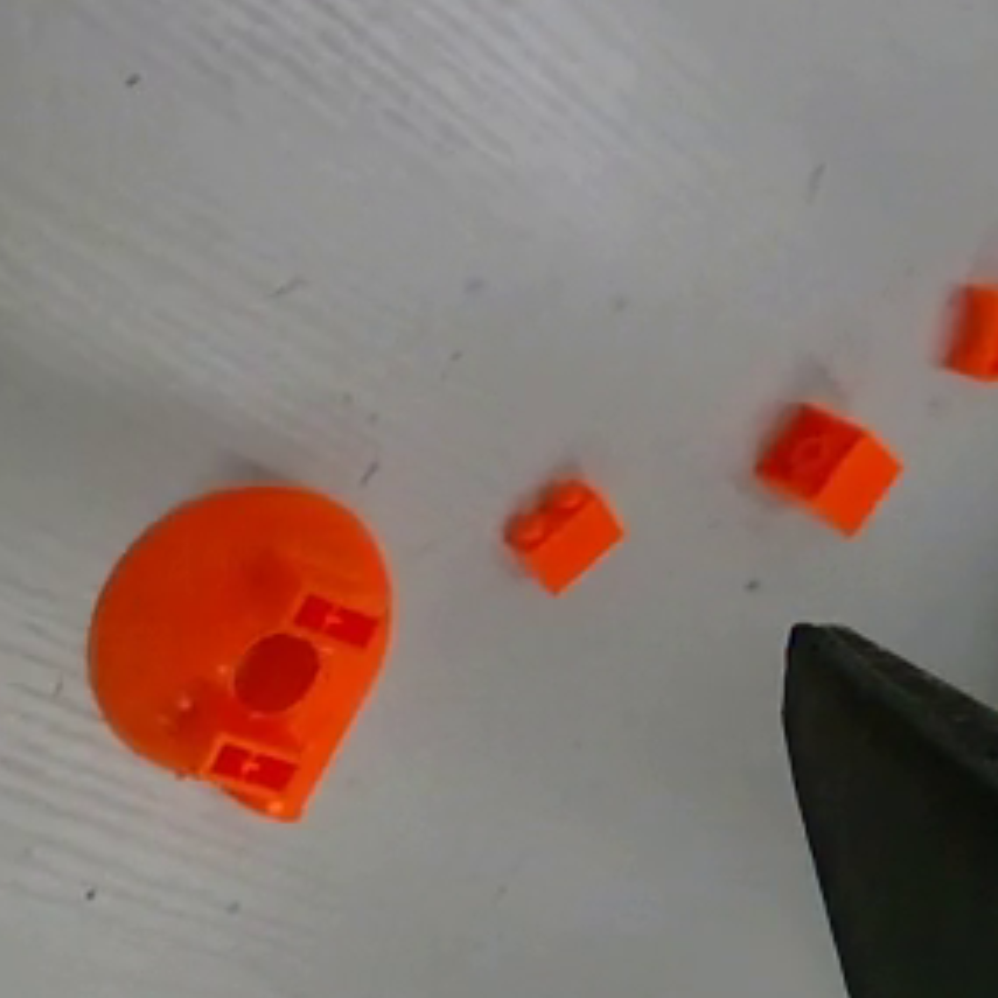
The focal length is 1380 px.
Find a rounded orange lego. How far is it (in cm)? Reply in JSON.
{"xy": [239, 635], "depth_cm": 19.0}
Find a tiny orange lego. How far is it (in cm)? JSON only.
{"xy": [828, 467], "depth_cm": 23.2}
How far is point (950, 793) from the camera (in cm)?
10.3
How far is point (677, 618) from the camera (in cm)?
24.5
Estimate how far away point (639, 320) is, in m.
0.216
